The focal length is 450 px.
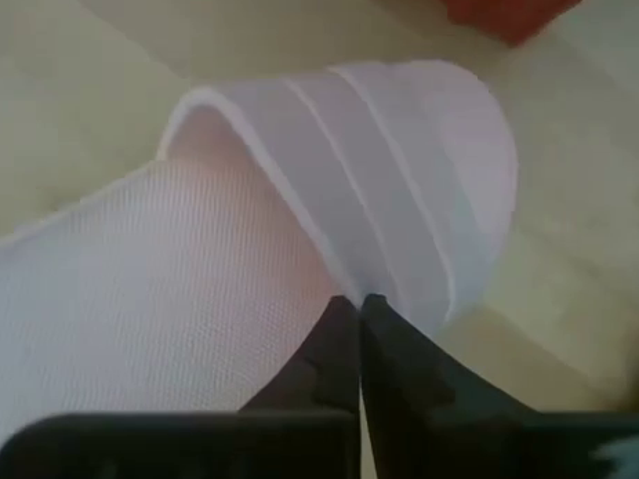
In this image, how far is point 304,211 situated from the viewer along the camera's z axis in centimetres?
12.4

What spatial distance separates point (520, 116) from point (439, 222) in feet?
0.447

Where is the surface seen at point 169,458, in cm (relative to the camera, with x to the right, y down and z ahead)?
(-1.2, 1.8, 3.7)

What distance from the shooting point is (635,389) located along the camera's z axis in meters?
0.242

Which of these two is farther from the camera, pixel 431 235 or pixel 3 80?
pixel 3 80

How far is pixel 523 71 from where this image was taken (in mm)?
244

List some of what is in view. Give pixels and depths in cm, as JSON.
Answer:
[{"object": "footbed", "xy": [89, 322], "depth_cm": 15.1}]

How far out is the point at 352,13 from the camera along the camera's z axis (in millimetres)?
242

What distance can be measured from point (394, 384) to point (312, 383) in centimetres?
1.6

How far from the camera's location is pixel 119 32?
233 millimetres

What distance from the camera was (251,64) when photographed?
0.238 meters

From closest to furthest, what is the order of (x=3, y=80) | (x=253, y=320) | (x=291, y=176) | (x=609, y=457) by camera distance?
(x=609, y=457), (x=291, y=176), (x=253, y=320), (x=3, y=80)

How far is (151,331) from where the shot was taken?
150 millimetres

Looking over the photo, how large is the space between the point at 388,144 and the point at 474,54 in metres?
0.137

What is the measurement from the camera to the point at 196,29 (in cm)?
23.6

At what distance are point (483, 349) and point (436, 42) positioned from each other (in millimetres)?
168

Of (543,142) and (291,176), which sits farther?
(543,142)

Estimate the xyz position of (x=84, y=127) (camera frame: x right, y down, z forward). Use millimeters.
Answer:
(-120, -57, 230)
